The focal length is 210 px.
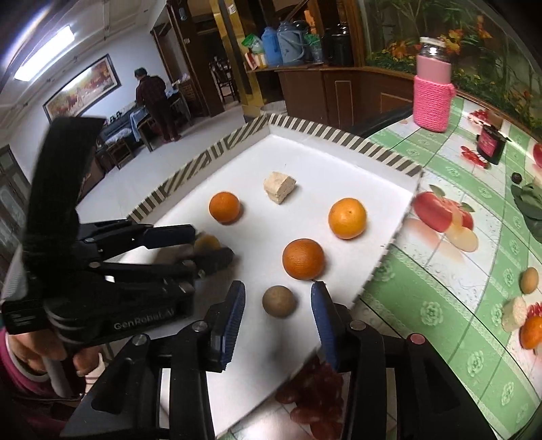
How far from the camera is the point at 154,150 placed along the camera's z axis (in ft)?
9.09

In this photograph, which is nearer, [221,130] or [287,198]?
[287,198]

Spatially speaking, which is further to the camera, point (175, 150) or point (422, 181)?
point (175, 150)

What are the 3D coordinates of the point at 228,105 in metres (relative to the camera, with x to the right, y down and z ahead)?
(-0.911, -2.418, 3.343)

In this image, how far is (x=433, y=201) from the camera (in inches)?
7.16

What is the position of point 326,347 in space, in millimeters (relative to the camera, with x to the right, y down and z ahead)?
(21, 49, 78)

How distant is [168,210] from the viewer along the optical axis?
0.23 meters

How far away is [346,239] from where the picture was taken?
0.565 ft

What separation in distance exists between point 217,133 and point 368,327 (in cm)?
281.0

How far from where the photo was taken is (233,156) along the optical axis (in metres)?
0.26

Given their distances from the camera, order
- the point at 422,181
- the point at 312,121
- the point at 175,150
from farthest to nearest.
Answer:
the point at 175,150 > the point at 312,121 > the point at 422,181

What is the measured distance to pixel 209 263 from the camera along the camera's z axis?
139 mm

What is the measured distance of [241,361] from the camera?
12.7cm

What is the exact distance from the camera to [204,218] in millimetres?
212

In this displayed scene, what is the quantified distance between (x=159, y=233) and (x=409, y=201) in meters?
0.23

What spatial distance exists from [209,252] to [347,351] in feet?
0.37

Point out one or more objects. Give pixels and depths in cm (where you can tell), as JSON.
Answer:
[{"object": "tray", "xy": [342, 135], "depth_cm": 21.2}, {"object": "green fruit-print tablecloth", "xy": [440, 305], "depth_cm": 12.0}, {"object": "brown fruit", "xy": [528, 280]}, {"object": "pale chunk", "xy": [515, 313]}]

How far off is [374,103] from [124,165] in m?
3.84
